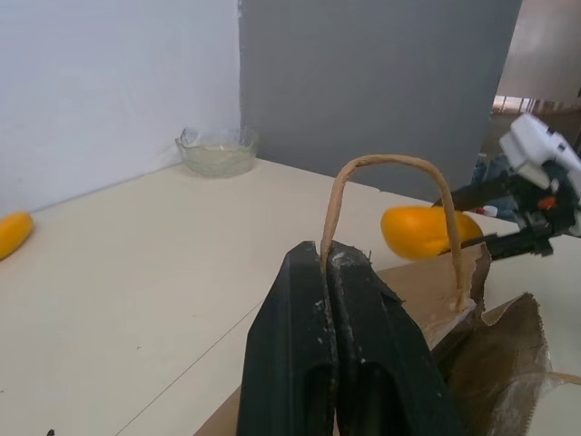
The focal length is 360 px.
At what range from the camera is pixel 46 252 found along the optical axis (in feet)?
1.48

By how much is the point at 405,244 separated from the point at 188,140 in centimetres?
58.0

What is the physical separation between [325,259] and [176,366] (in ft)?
0.88

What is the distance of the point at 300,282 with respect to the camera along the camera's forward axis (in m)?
0.07

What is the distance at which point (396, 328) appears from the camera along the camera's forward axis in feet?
0.21

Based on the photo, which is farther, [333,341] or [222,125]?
[222,125]

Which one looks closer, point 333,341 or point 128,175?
point 333,341

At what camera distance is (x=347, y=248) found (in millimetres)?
85

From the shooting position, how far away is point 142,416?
0.26 meters

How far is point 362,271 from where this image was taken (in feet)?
0.25

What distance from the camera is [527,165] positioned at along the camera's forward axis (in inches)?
9.27

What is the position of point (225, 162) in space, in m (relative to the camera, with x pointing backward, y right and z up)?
(-0.690, -0.124, 0.113)

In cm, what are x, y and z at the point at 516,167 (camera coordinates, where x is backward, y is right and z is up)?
(-24.3, 15.4, 3.7)

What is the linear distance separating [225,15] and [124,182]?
0.41 meters

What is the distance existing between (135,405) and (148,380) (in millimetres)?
23

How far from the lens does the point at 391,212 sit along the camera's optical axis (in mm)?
311

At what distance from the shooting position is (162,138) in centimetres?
70.7

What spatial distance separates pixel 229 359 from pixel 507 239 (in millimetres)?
240

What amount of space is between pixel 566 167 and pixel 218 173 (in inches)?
22.21

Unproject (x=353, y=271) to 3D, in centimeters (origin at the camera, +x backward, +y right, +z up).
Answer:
(-7.5, 1.3, -1.0)
